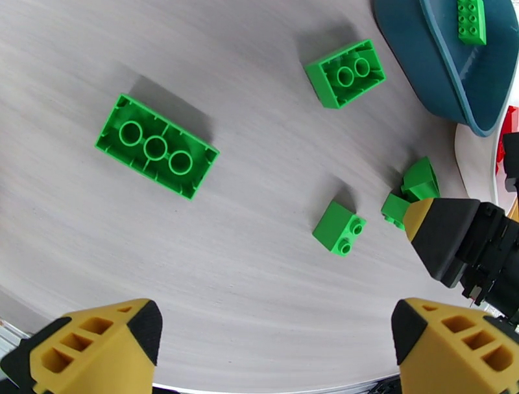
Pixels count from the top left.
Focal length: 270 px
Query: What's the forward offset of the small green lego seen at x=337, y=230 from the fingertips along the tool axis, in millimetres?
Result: around 101 millimetres
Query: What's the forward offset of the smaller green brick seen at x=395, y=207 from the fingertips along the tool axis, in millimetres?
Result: around 134 millimetres
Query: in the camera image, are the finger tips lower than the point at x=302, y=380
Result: no
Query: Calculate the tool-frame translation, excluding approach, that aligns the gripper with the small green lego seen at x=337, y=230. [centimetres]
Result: 4.9 centimetres right; 2.8 centimetres down
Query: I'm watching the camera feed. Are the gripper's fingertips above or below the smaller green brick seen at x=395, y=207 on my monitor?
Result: below
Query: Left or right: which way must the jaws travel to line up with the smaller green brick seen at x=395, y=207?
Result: right
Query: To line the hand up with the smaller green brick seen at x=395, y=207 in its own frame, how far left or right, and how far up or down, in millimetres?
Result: 112 millimetres right; 29 millimetres down
